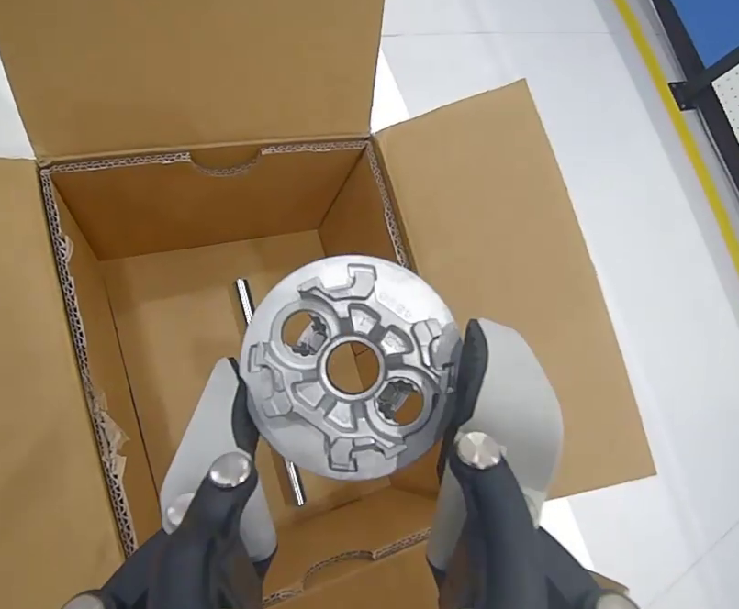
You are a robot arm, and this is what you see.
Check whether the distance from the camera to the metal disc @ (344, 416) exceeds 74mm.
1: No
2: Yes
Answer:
2
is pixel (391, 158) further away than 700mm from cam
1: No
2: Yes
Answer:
1
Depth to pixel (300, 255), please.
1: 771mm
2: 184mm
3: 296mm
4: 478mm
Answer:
4
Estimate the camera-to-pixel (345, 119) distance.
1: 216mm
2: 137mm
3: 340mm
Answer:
3
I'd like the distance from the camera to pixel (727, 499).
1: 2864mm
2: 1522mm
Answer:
2
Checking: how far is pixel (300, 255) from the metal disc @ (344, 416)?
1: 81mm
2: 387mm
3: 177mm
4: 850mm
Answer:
2
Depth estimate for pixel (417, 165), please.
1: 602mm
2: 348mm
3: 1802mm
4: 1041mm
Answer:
2
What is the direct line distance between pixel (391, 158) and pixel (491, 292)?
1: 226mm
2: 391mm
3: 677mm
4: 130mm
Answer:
4
